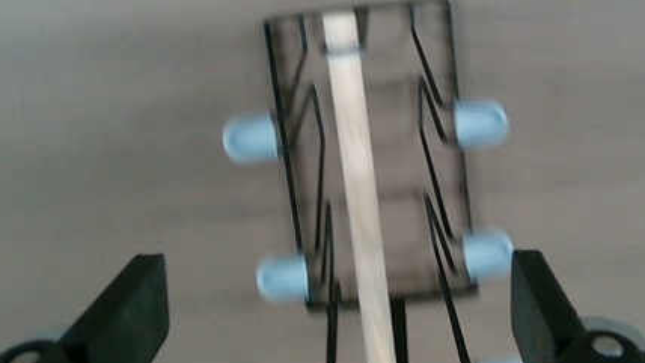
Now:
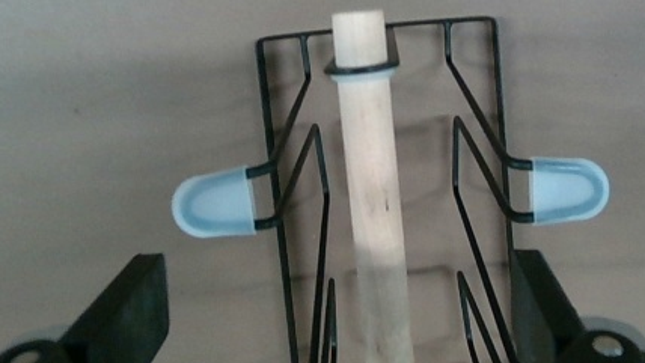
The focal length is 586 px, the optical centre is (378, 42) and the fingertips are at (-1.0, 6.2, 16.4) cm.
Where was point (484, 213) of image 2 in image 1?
[443, 151]
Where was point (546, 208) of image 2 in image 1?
[467, 137]
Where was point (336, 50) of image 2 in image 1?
[326, 37]
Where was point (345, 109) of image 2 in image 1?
[333, 73]
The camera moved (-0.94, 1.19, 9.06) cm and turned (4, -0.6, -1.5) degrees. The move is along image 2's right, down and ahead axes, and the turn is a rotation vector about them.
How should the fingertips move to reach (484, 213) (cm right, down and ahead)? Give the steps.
In image 1: (443, 151)
Lens distortion: small
With the camera's turn undone = (443, 151) rotated by (-4, 0.6, 1.5) degrees = (447, 196)
Parallax in x = 447 - 484 = -37 px
Pixels from centre = 447 - 378 = 69 px
Depth = (focal length * move right - pixels from centre * move ahead) / parallax = (586 * (-0.94) - 69 * 9.06) / (-37) = (-550.84 - 625.14) / (-37) = -1175.98 / (-37) = 31.8 cm
Right of the camera = (x - centre x) * depth / focal length = (484 - 378) * 31.8 / 586 = 5.8 cm
Down from the camera = (y - centre y) * depth / focal length = (213 - 42) * 31.8 / 586 = 9.3 cm
From the fingertips = (right, down, depth) - fingertips = (5.8, 9.3, 31.8) - (-1.0, 6.2, 16.4) = (6.8, 3.1, 15.4) cm
Would the fingertips close on that exact spot? no
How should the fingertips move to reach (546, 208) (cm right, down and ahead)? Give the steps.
In image 1: (467, 137)
Lens distortion: small
With the camera's turn undone = (467, 137) rotated by (-4, 0.6, 1.5) degrees = (471, 182)
Parallax in x = 471 - 546 = -75 px
Pixels from centre = 471 - 378 = 93 px
Depth = (focal length * move right - pixels from centre * move ahead) / parallax = (586 * (-0.94) - 93 * 9.06) / (-75) = (-550.84 - 842.58) / (-75) = -1393.42 / (-75) = 18.6 cm
Right of the camera = (x - centre x) * depth / focal length = (546 - 378) * 18.6 / 586 = 5.3 cm
Down from the camera = (y - centre y) * depth / focal length = (208 - 42) * 18.6 / 586 = 5.3 cm
From the fingertips = (right, down, depth) - fingertips = (5.3, 5.3, 18.6) - (-1.0, 6.2, 16.4) = (6.3, -0.9, 2.2) cm
Would the fingertips close on that exact spot? no
